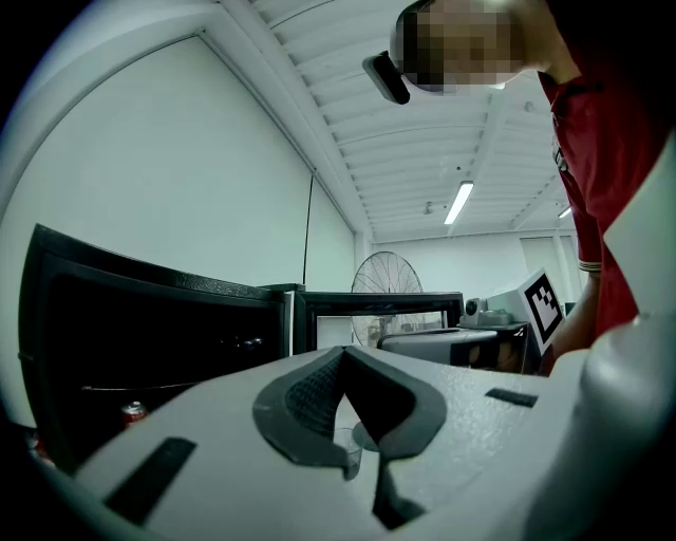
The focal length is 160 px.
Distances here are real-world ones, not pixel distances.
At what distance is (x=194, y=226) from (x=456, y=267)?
447.2cm

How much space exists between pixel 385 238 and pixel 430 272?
1.413 meters

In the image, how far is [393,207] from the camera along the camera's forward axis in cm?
301.5

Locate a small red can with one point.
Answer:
[133,411]

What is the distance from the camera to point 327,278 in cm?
199.2

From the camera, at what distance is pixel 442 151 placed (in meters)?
1.698

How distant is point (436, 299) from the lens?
1.055 ft

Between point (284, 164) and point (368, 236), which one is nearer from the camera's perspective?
point (284, 164)

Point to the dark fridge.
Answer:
(158, 339)

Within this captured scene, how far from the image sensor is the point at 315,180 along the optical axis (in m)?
1.901

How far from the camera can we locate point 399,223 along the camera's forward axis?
3529 mm

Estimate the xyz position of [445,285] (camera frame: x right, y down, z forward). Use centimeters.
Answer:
(247.8, 39.0, 335.0)

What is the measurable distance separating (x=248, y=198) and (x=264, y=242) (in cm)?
32.0

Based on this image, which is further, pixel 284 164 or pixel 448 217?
pixel 448 217

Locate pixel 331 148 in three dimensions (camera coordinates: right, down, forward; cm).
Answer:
(-11.0, -150.9, 170.6)

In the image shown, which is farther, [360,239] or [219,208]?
[360,239]

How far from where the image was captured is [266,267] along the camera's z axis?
1.058 meters

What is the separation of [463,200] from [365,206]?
1.762 meters

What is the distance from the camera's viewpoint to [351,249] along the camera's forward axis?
10.408 ft
